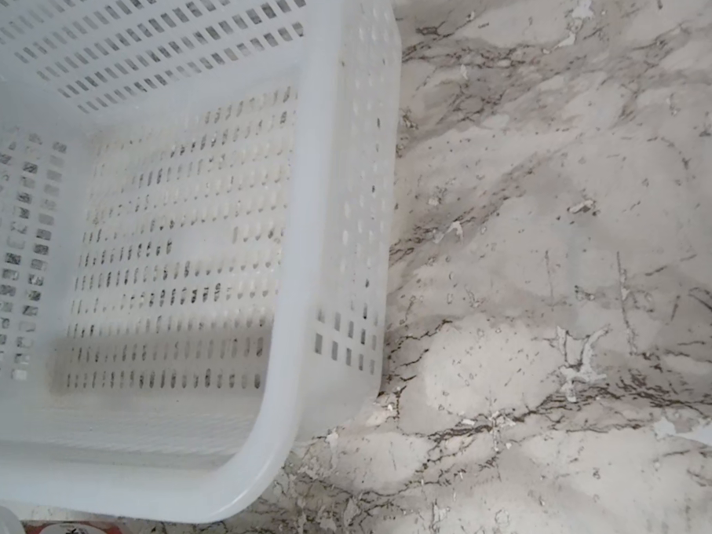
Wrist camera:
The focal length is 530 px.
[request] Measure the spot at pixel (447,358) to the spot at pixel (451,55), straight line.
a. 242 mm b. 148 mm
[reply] b. 148 mm
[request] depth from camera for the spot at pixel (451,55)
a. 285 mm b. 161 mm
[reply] a. 285 mm
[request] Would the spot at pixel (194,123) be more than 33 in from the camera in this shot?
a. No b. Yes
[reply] a. No
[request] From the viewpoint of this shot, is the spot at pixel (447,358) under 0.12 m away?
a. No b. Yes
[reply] a. No
